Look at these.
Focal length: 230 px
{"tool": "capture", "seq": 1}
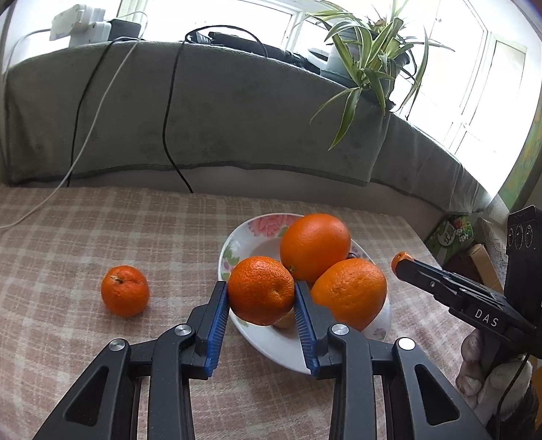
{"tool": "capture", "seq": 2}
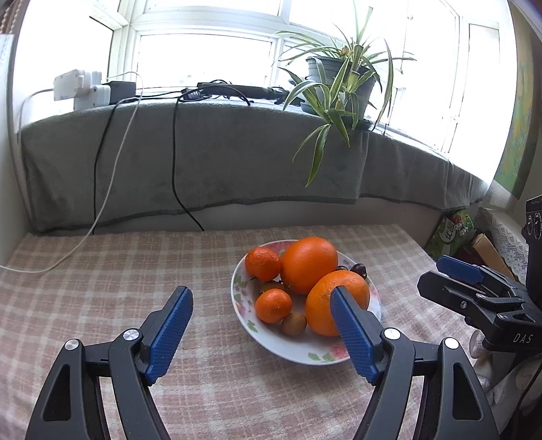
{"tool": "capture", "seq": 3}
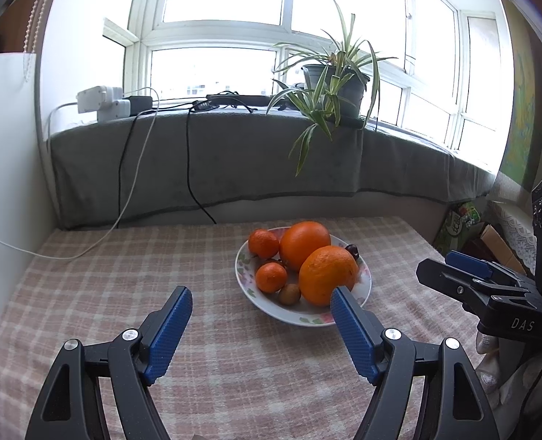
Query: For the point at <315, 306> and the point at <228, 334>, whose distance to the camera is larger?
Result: the point at <315, 306>
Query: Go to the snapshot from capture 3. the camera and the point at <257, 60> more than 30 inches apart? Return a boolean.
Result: true
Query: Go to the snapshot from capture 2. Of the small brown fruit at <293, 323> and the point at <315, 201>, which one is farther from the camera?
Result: the point at <315, 201>
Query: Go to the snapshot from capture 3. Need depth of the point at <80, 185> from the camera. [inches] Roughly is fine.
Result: 13 inches
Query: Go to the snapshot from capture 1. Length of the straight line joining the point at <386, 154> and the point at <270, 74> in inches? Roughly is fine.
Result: 10 inches
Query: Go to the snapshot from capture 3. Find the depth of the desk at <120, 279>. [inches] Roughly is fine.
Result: 10 inches
